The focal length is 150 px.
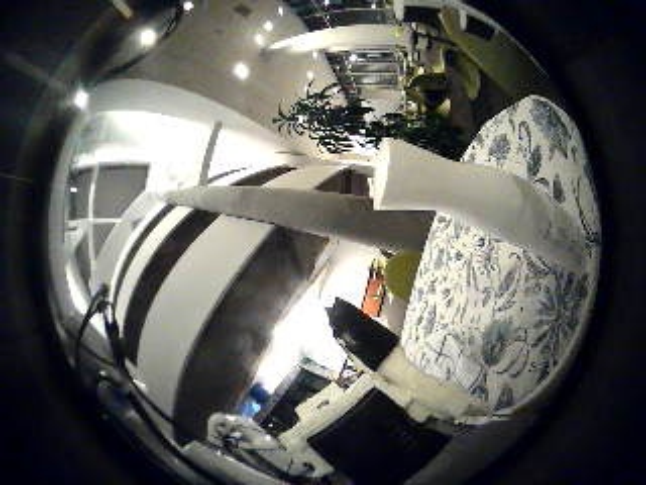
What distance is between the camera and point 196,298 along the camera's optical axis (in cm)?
151.6

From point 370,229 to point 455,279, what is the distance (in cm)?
138.8

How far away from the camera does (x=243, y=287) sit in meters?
1.84

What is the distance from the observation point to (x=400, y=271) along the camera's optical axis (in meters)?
1.32

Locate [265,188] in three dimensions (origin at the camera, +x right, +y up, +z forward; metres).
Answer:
(-0.847, 0.764, 2.203)

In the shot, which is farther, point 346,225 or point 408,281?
point 346,225

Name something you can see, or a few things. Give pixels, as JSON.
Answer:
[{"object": "dark potted plant", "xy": [338, 118]}]

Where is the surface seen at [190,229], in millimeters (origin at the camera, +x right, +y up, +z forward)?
(-2948, 220, 2812)

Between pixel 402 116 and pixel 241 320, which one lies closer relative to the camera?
pixel 402 116

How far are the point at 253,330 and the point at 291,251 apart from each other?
59.19 inches

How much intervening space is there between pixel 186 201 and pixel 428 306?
178.21 inches

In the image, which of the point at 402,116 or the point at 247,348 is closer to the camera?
the point at 402,116

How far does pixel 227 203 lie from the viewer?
95.31 inches

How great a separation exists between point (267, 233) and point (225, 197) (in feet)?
3.97

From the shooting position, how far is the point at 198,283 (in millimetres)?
1644

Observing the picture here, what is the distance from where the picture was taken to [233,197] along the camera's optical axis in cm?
236.7

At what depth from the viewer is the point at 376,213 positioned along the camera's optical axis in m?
1.64

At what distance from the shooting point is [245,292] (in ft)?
6.18
